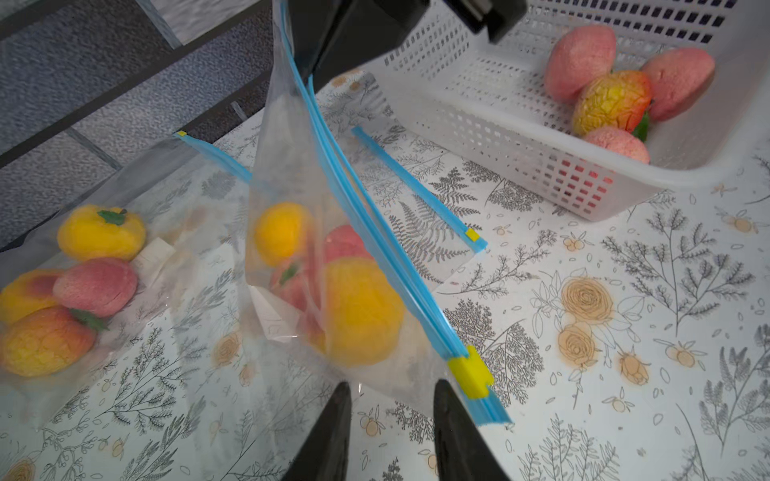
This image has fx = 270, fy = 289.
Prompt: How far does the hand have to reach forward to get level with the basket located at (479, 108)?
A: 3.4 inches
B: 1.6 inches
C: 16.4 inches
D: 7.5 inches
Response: D

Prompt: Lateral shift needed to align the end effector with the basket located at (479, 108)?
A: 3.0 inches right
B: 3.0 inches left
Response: A

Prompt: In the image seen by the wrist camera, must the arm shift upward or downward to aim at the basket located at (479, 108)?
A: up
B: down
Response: A

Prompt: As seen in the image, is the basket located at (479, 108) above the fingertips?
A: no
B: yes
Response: B

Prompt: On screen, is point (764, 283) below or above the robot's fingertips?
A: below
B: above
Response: B

